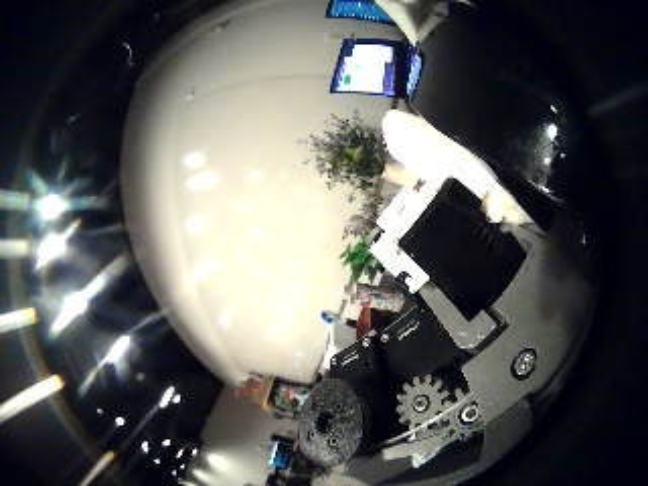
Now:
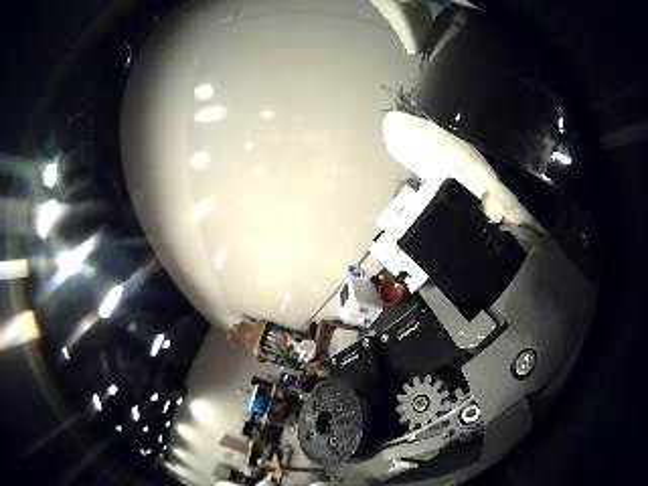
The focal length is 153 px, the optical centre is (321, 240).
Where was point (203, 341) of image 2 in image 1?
[216, 401]
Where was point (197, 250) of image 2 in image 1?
[198, 308]
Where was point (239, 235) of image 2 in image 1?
[230, 294]
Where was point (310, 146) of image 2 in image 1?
[267, 209]
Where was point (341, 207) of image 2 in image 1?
[306, 258]
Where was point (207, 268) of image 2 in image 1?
[209, 325]
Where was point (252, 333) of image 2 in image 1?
[260, 388]
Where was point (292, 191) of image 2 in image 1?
[263, 250]
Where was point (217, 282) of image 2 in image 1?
[220, 339]
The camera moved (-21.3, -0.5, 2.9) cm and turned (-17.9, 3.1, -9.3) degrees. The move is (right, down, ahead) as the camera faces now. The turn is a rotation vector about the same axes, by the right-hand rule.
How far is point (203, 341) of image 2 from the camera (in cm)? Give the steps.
In image 1: (216, 401)
Lens distortion: too large to triangulate
Depth ≈ 391.5 cm
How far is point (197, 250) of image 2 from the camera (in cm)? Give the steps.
In image 1: (198, 308)
Lens distortion: too large to triangulate
Depth ≈ 140.2 cm
